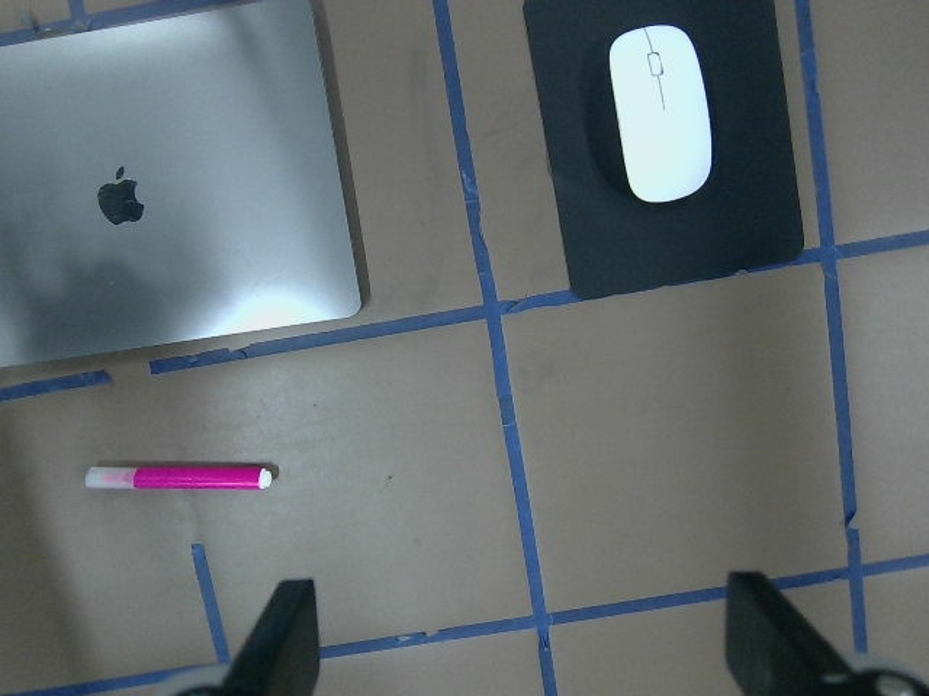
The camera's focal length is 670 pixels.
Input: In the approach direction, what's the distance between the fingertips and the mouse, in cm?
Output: The forward distance from the fingertips along the approach axis to the mouse is 29.3 cm.
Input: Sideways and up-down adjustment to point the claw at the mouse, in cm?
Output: In the plane perpendicular to the gripper's axis, the tool must move to align with the mouse by 10.6 cm right and 20.4 cm up.
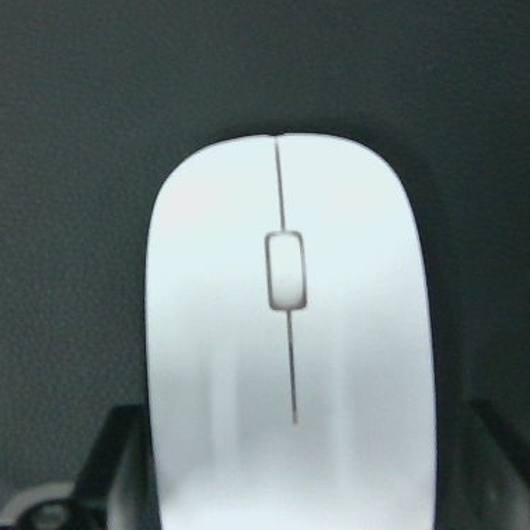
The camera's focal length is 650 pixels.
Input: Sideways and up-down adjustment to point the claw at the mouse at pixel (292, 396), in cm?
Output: In the plane perpendicular to the gripper's axis, the tool must move to align with the mouse by 0.4 cm left and 1.9 cm up.
